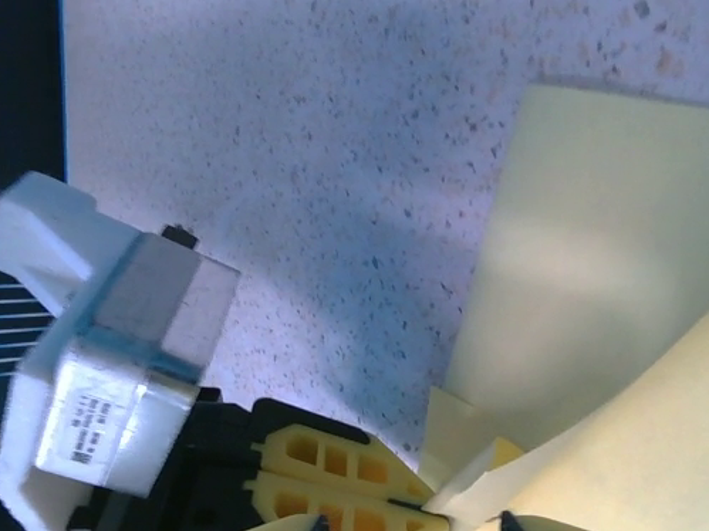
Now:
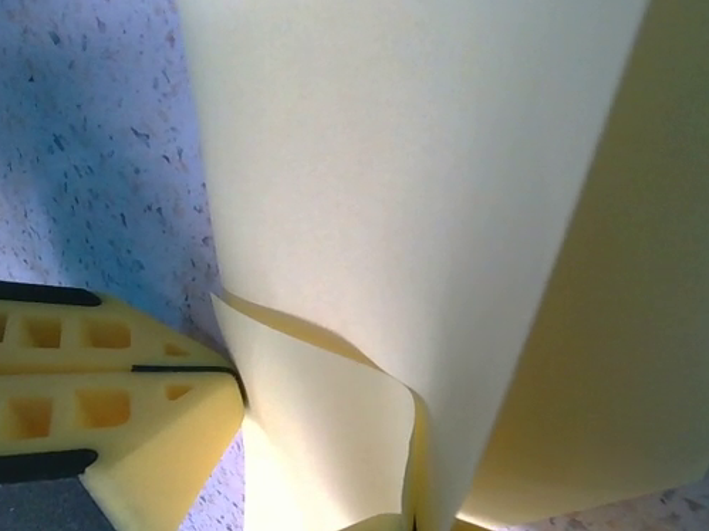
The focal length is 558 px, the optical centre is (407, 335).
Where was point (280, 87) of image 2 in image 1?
[562, 315]
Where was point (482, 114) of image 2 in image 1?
[680, 382]
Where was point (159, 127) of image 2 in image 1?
[463, 292]
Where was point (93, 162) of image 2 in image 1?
[397, 285]
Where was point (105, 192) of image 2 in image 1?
[398, 304]
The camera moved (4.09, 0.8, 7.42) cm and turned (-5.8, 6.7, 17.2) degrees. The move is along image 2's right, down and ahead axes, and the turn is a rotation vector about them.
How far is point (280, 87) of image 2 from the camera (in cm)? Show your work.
Same point in image 1: (562, 315)
Lens distortion: small
Corrected for the turn = (562, 315) rotated by (5.8, -6.7, -17.2) degrees = (475, 225)
Shift in x = 475 - 280 = 195 px
Pixels from centre = 475 - 407 = 68 px
Depth = (focal length * move right - pixels from centre * move ahead) / shift = (558 * 4.09 - 68 * 7.42) / 195 = (2282.22 - 504.56) / 195 = 1777.66 / 195 = 9.1 cm
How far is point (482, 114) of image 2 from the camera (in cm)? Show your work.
Same point in image 1: (680, 382)
Lens distortion: small
Corrected for the turn = (680, 382) rotated by (5.8, -6.7, -17.2) degrees = (598, 256)
Shift in y = 256 - 114 = 142 px
Pixels from centre = 256 - 335 = -79 px
Depth = (focal length * move down - pixels from centre * move ahead) / shift = (558 * 0.8 - (-79) * 7.42) / 142 = (446.4 - (-586.18)) / 142 = 1032.58 / 142 = 7.3 cm
